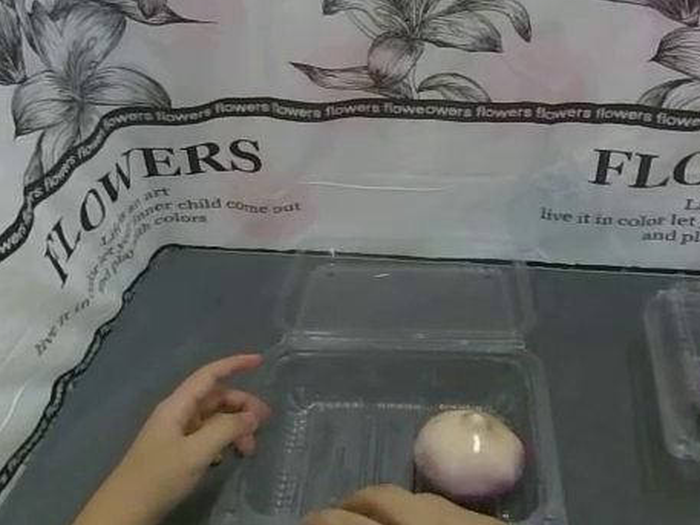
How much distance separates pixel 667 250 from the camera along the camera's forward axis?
0.730 meters

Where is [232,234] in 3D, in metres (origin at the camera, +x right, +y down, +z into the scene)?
(-0.124, -0.035, 0.801)

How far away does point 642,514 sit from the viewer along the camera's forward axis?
1.774 feet

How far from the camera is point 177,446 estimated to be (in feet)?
1.733

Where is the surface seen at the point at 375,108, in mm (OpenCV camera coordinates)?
(24, -160, 684)

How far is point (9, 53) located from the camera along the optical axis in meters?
0.511

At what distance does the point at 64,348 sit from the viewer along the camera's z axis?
25.64 inches

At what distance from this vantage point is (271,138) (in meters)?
0.724

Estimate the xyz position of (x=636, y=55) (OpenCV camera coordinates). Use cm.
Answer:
(24.6, -19.7, 60.6)

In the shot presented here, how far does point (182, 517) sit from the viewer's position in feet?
1.860

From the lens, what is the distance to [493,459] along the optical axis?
0.534 metres

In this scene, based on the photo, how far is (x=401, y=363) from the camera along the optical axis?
640mm
